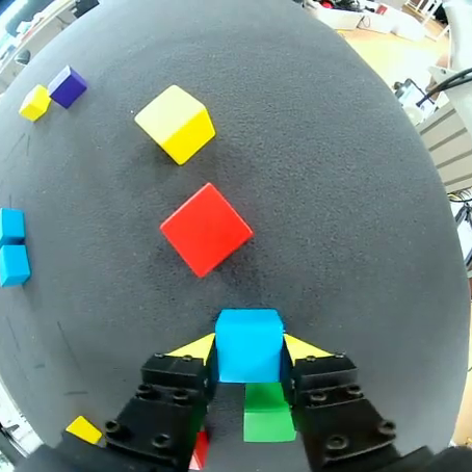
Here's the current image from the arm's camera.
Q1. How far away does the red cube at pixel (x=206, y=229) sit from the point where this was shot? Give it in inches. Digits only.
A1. 3.5

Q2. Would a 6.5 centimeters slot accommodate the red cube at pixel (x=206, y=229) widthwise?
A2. Yes.

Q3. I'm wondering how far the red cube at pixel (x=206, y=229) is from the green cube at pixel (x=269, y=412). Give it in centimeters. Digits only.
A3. 9.6

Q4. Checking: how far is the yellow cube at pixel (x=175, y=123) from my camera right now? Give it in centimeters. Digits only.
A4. 8.8

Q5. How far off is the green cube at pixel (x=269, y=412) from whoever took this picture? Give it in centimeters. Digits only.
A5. 9.0

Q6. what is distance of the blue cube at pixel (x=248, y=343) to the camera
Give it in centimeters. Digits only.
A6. 9.5

